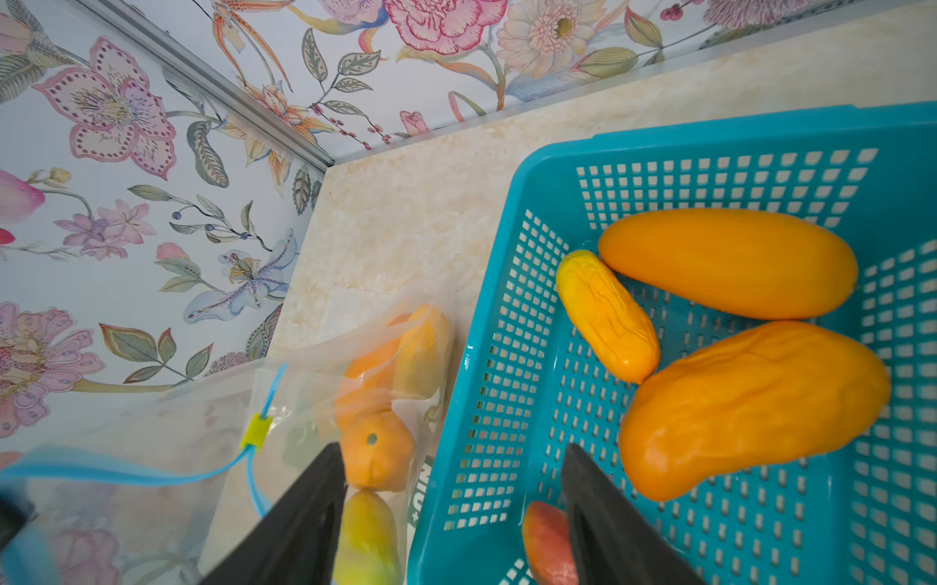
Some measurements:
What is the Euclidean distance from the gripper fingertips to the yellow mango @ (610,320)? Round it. Around 8 in, I'd say.
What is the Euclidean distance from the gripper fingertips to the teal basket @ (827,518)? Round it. Around 10 in, I'd say.
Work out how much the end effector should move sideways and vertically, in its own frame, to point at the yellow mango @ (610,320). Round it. It's 5 in to the right and 2 in down in the gripper's frame.
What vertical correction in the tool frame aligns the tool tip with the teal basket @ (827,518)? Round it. The TCP, moving up or down in the end effector's frame to center on the teal basket @ (827,518), needs to go 5 in down.
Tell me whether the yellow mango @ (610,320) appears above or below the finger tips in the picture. The yellow mango @ (610,320) appears above the finger tips in the picture.
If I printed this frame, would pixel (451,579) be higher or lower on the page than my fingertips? Pixel (451,579) is lower in the frame.
